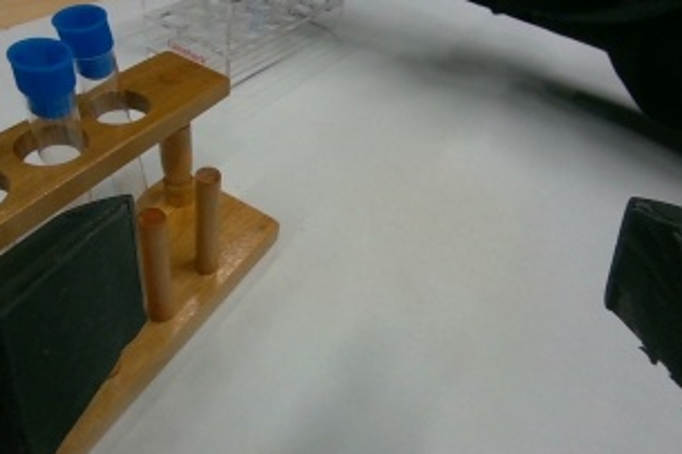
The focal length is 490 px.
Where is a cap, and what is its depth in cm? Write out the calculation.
Position in the image: (41, 57)
Edge pixels: (33, 39), (60, 115)
Size in pixels = √((60 − 33)² + (115 − 39)²) = 81 px
True size ≈ 2.2 cm
Distance from the camera = focal length × true size ÷ size in pixels = 490 × 2.2 ÷ 81 = 13.3 cm
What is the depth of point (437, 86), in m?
0.408
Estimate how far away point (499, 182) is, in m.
0.328
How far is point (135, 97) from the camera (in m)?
0.192
